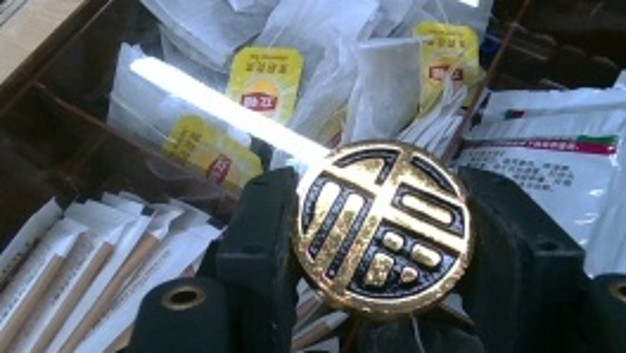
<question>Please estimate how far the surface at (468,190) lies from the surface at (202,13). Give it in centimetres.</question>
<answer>13.5</answer>
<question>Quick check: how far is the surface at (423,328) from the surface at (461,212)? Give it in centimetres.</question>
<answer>5.6</answer>
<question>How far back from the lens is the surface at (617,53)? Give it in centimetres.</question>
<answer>18.6</answer>
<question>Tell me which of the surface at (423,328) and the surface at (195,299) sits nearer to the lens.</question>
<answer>surface at (195,299)</answer>
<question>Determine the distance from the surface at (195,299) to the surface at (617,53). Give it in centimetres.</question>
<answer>18.5</answer>
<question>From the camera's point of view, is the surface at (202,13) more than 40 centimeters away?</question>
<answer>no</answer>
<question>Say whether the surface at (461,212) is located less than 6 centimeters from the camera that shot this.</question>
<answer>no</answer>
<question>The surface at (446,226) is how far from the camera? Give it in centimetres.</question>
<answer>8.7</answer>
